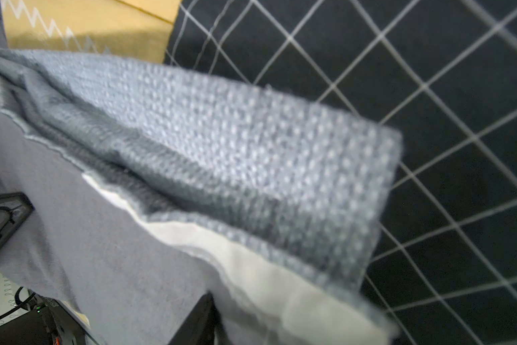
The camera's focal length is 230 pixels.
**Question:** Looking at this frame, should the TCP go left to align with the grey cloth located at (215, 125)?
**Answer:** Yes

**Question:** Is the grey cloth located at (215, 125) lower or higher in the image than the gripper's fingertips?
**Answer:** Higher

